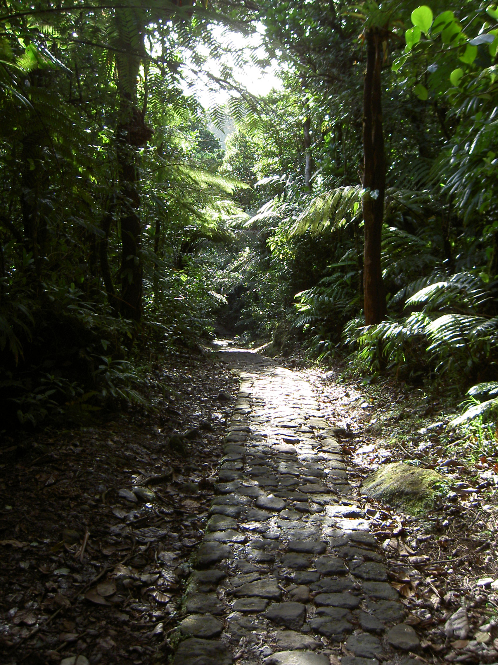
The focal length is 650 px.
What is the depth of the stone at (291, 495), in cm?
445.8
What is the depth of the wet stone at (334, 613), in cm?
291.1
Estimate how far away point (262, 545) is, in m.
3.618
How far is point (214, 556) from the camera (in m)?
3.477
